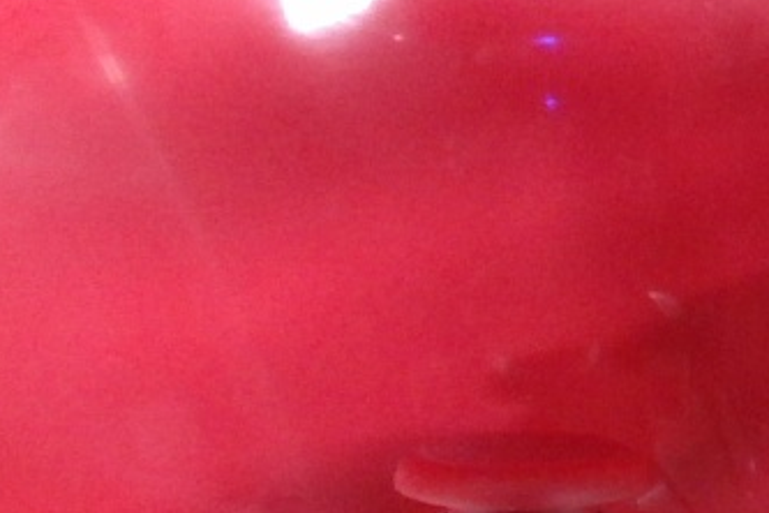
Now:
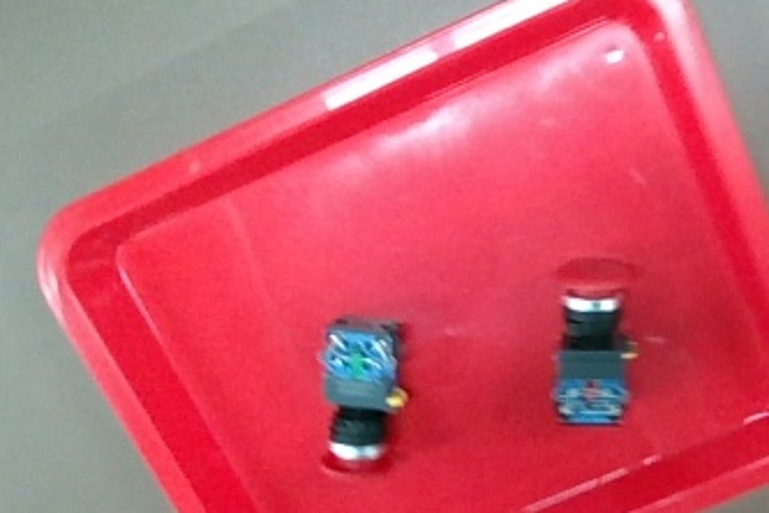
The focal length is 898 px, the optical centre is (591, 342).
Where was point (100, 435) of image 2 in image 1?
out of view
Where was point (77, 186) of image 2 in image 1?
out of view
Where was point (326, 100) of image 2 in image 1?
out of view
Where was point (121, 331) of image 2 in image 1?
out of view
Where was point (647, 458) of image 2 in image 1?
out of view
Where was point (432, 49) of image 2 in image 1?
out of view
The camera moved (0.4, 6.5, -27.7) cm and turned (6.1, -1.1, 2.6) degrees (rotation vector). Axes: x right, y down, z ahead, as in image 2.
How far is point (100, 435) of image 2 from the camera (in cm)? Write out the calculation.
In image 1: out of view, so can't triangulate
Depth: about 47.7 cm
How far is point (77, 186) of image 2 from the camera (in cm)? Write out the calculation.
In image 1: out of view, so can't triangulate
Depth: about 44.3 cm
